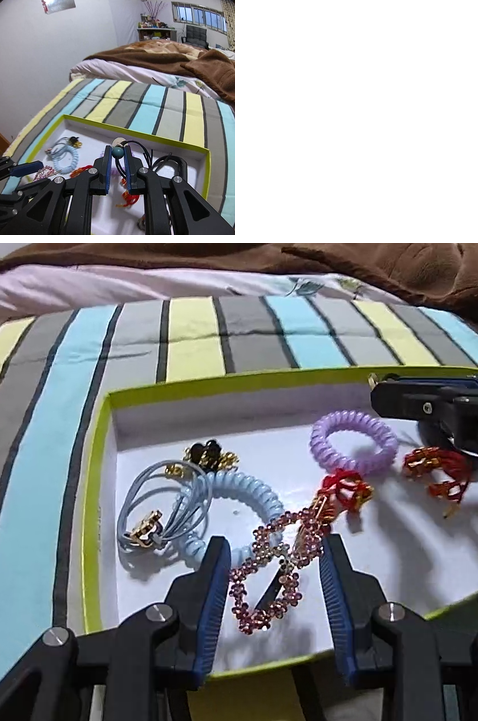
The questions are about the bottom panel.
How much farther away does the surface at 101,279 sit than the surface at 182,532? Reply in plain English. by 295 millimetres
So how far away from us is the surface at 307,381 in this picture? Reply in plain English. Close to 207 millimetres.
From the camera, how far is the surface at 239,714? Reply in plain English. I'd say 119 millimetres.
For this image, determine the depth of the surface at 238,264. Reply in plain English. The depth is 562 millimetres.
